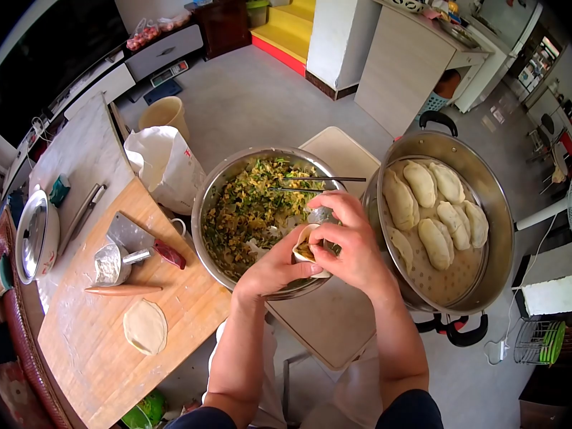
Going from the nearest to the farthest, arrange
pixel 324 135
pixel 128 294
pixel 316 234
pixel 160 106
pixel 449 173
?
pixel 316 234 → pixel 449 173 → pixel 128 294 → pixel 324 135 → pixel 160 106

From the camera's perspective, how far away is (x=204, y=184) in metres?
0.450

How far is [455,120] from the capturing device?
137.1cm

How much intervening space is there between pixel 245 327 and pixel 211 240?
8.54 inches

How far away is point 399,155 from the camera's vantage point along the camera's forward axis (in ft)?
1.350

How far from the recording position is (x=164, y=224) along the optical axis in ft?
1.660

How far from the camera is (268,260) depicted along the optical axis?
0.312 m

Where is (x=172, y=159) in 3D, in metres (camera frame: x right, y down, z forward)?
(-0.345, -0.172, 0.593)

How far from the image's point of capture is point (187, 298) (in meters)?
0.444

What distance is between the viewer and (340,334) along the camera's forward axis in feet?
1.493

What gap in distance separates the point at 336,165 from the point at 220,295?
1.443 ft

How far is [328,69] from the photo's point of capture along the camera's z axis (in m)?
1.105

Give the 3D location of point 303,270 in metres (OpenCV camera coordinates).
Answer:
(0.025, 0.079, 0.306)

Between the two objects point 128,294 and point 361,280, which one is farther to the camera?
point 128,294

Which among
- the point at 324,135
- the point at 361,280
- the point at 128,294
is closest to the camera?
the point at 361,280

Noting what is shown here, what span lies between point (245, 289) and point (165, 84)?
1.793 meters

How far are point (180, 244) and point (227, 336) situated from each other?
10.95 inches

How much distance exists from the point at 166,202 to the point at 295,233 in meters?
0.566

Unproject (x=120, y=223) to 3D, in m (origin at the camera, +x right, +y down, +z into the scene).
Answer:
(-0.473, 0.019, 0.498)

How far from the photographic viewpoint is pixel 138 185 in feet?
1.781

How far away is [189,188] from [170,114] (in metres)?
0.608

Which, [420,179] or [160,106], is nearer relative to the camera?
[420,179]

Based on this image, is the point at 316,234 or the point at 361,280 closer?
the point at 361,280
